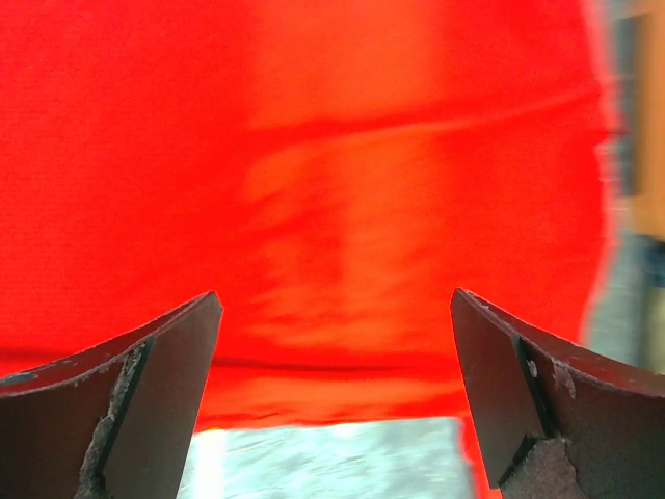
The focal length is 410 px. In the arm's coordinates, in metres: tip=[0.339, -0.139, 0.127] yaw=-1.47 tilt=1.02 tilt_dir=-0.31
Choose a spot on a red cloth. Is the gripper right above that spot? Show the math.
Red cloth: at (328, 163)
Spot straight below the gripper: (230, 284)
Error right in the picture ≈ 0.072 m
Error up in the picture ≈ 0.082 m
Picture right, in the arm's axes = (cos(yaw), sin(yaw)) = (cos(-1.47), sin(-1.47)) = (0.101, -0.995)
Picture up, in the arm's axes = (-sin(yaw), cos(yaw)) = (0.995, 0.101)
Move = error right × picture right + error up × picture up = 0.072 × (0.101, -0.995) + 0.082 × (0.995, 0.101) = (0.089, -0.063) m
Goal = tip + move = (0.339, -0.139) + (0.089, -0.063) = (0.428, -0.202) m
Length of the move = √(0.089² + (-0.063)²) = 0.109 m
Lined up (within 0.02 m)? 0.109 ≥ 0.02, so no
